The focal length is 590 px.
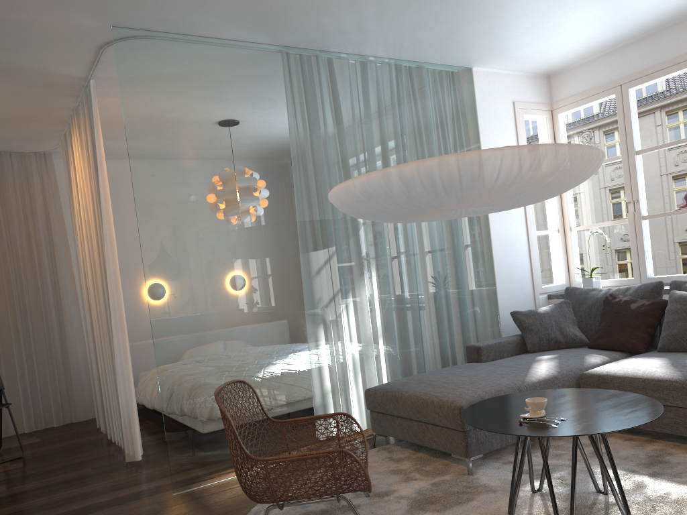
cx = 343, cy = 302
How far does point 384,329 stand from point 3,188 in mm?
4065

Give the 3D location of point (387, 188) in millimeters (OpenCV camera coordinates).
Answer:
(205, -529, 2766)

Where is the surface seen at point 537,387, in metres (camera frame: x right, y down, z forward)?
(1.16, 0.52, 3.57)

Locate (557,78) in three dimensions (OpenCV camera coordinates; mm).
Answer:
(1931, -2025, 5361)

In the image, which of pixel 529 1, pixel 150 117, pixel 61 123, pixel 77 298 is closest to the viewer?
pixel 150 117

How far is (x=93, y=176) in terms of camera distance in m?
4.39

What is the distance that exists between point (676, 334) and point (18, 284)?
570 cm

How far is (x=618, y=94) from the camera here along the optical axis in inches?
192

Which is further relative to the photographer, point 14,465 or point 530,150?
point 14,465

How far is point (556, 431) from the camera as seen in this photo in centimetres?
232

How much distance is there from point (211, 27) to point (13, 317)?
3.64m

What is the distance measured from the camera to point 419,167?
262 centimetres

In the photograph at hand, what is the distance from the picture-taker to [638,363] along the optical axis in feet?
12.0

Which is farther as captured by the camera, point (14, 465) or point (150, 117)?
point (14, 465)

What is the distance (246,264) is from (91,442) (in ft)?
8.43

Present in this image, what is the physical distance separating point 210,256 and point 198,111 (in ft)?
2.98

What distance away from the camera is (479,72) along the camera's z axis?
196 inches

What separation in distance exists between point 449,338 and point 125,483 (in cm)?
259

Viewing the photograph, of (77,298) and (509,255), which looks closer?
(509,255)

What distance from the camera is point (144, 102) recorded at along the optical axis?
3.54 metres

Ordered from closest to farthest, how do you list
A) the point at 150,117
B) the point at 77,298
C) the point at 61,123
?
the point at 150,117 → the point at 61,123 → the point at 77,298

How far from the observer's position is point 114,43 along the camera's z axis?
11.3 ft

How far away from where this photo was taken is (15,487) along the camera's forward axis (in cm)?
411
